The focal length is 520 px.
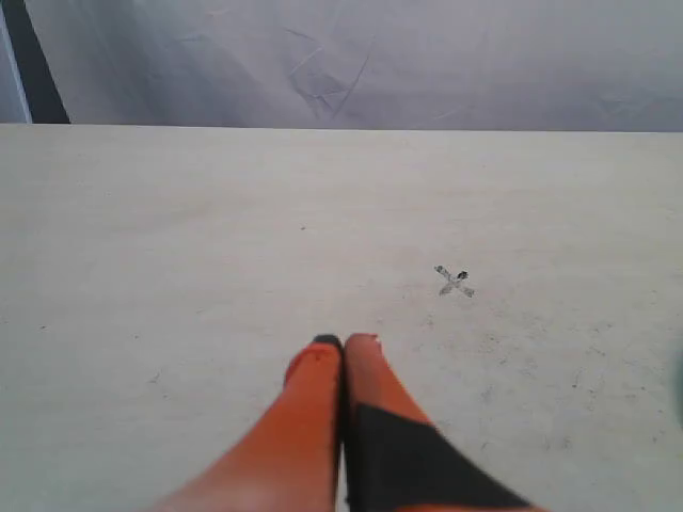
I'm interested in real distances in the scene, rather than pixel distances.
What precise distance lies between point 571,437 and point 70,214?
440 mm

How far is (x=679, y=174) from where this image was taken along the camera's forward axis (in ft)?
2.146

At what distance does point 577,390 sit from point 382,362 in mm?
305

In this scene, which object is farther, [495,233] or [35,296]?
[495,233]

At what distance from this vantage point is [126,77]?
2.579ft

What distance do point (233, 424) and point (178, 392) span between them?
4.3cm

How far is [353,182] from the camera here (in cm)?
57.3

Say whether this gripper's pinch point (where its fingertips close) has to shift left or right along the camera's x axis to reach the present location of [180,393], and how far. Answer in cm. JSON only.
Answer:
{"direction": "left", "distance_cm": 10.0}

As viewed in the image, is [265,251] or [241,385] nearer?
[241,385]

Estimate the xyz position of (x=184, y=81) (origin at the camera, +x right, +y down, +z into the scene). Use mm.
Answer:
(-231, -224, 785)

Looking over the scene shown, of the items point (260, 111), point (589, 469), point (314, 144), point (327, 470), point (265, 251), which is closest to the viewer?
point (327, 470)

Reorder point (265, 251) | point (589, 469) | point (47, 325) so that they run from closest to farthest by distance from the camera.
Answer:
point (589, 469), point (47, 325), point (265, 251)

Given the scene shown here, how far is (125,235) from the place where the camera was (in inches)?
18.18

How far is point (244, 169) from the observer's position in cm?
58.3

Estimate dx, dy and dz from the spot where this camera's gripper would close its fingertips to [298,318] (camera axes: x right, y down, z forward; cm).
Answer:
(-3.3, 3.2, 27.0)

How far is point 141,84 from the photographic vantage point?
2.597 ft

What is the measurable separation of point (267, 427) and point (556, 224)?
508mm

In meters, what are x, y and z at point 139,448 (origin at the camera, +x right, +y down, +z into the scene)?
(-0.112, 0.121, 0.296)

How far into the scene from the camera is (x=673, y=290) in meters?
0.453

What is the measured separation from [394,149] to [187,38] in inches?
13.54

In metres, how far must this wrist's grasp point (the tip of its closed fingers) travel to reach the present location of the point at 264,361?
0.246

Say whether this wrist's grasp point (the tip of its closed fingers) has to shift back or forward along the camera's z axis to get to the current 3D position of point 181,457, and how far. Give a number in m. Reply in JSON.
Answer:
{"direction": "forward", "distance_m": 0.174}

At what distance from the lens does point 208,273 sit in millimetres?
426

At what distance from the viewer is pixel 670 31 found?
31.36 inches

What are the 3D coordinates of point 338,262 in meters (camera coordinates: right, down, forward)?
(-0.001, 0.026, 0.450)

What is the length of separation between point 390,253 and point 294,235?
89 millimetres

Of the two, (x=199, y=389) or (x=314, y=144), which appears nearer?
(x=199, y=389)
